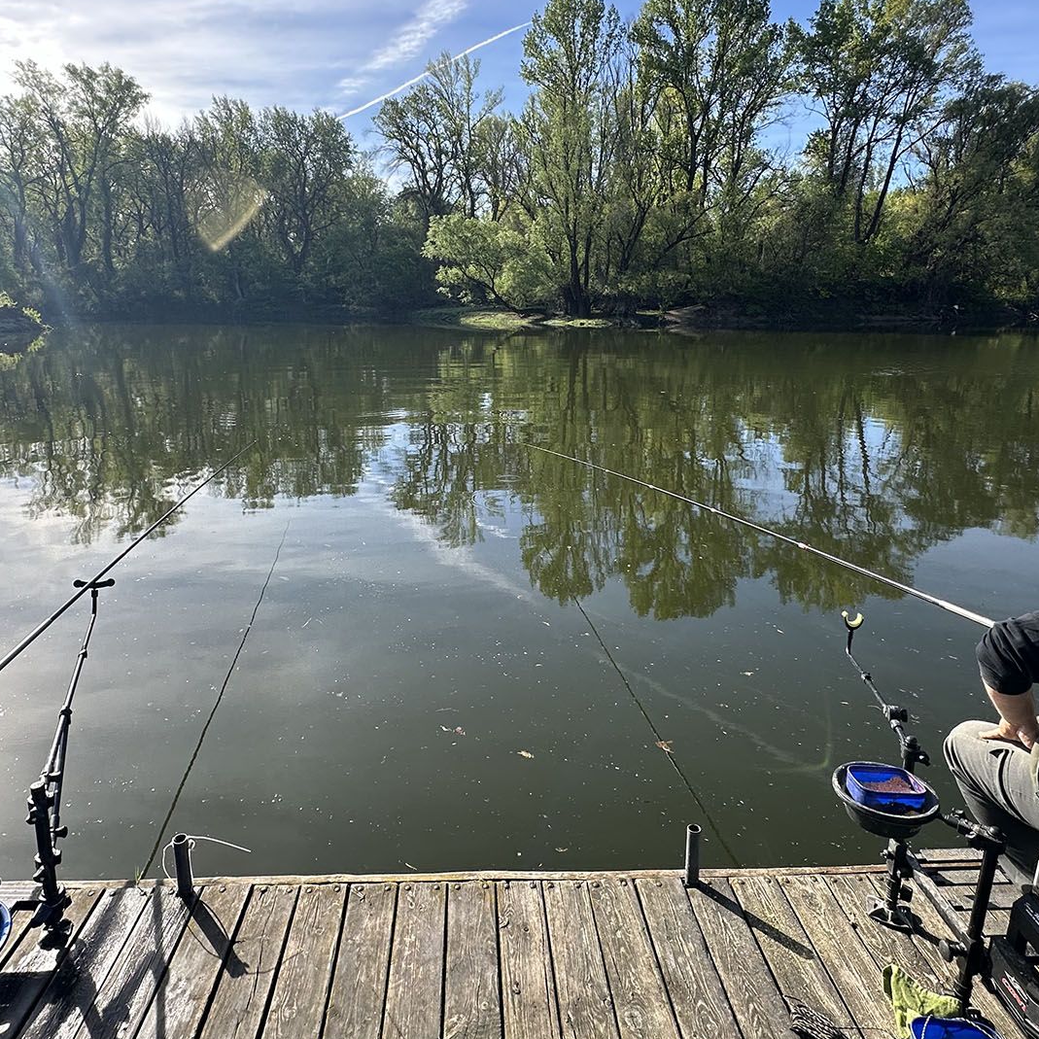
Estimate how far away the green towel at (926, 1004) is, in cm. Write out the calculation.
Opposite edges: (882, 970), (958, 1012)
Actual span ~ 29.5 cm
Span in the image = sqrt((958 - 882)**2 + (1012 - 970)**2) = 87 px
Focal length ~ 810 px
Distance = focal length * actual span / span in the image = 810 * 29.5 / 87 = 274.7 cm
